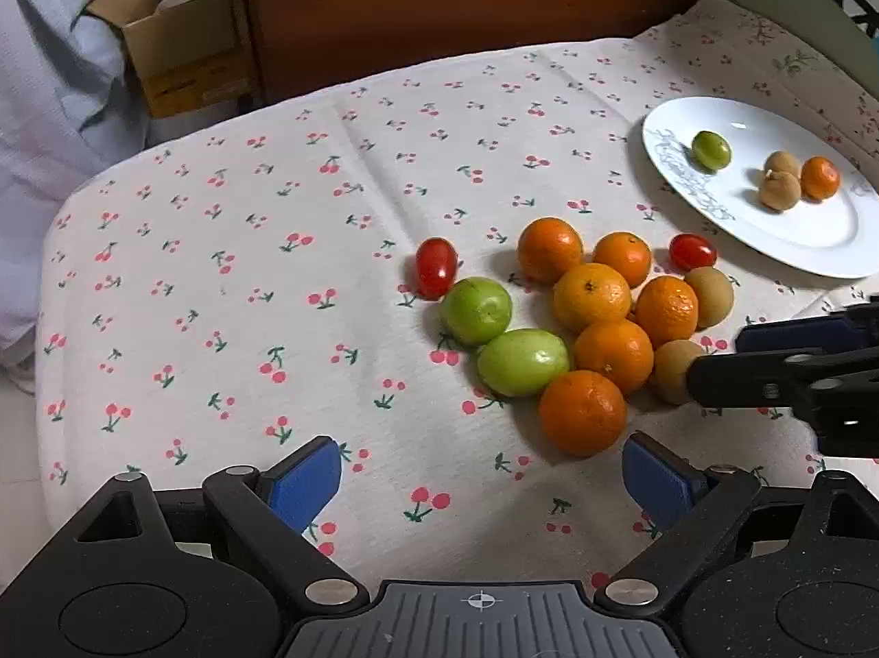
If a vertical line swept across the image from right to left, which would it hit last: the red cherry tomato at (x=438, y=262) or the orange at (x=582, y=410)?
the red cherry tomato
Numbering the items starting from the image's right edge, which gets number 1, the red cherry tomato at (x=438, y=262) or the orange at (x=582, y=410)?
the orange
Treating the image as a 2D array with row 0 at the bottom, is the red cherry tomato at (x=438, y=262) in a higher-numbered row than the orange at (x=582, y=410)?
yes
